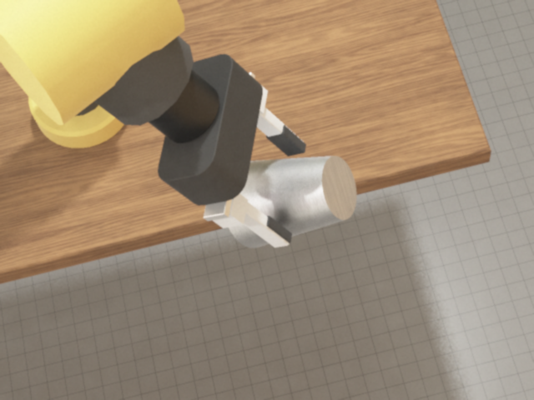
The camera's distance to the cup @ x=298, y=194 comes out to 82 centimetres.
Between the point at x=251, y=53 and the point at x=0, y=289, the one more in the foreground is the point at x=251, y=53.
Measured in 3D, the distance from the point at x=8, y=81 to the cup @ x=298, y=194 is 65 centimetres.
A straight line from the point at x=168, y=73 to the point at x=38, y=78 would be 9 centimetres long.
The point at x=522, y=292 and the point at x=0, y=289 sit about 99 centimetres from each other.
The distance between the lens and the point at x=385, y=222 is 216 centimetres.
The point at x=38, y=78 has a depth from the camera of 64 centimetres.
